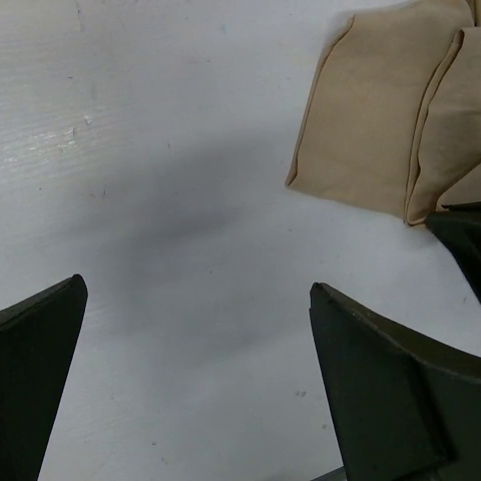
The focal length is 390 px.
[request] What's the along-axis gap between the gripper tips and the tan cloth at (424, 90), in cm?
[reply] around 18.9 centimeters
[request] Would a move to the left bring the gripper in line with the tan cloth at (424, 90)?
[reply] no
